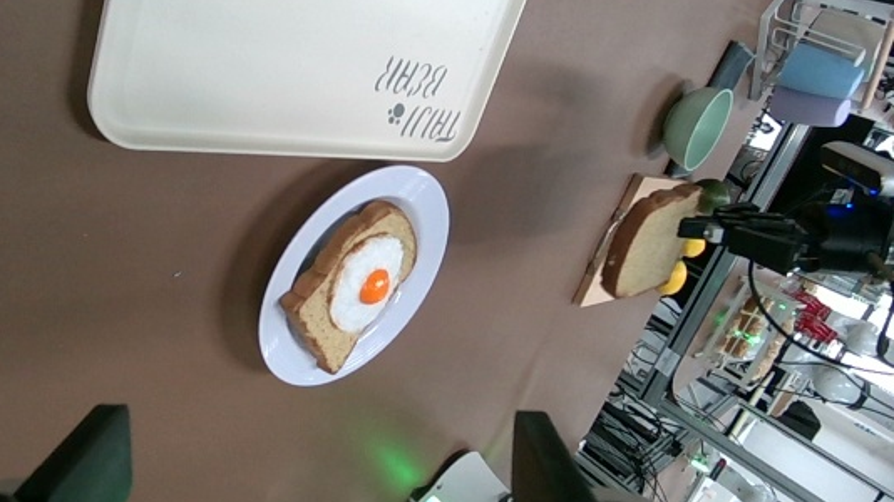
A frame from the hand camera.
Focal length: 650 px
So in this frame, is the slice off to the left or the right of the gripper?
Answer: Left
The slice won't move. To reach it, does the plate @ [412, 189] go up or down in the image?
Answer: Down
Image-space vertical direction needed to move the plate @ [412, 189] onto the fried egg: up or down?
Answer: Down
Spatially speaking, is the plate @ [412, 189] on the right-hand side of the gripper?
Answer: Yes
